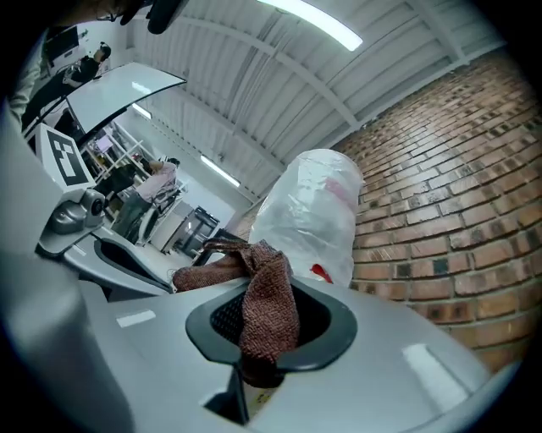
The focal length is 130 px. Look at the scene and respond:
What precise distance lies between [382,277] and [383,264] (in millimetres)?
45

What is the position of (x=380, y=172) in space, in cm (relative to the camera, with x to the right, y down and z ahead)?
(56.7, -20.8, 54.3)

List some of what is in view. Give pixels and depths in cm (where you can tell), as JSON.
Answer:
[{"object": "cloth", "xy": [267, 304]}, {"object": "bottle", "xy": [310, 211], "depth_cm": 24.1}]

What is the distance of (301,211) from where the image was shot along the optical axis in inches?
9.67

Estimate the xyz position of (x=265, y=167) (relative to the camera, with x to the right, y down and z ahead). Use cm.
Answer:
(-16.5, -98.4, 274.6)

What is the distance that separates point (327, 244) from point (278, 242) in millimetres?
89

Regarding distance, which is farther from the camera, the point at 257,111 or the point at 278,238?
the point at 257,111

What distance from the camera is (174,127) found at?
272.6 cm

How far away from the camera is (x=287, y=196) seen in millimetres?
284

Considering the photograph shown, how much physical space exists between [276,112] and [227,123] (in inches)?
41.29

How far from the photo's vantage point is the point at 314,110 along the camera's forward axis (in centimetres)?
147.2

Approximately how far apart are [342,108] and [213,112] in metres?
2.286

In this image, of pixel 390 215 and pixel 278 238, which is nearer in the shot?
pixel 278 238

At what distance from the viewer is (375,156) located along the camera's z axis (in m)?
0.639

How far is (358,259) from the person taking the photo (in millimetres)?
407

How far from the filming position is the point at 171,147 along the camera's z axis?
10.075 feet

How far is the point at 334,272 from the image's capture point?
0.716 feet

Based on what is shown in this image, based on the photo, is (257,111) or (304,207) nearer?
(304,207)
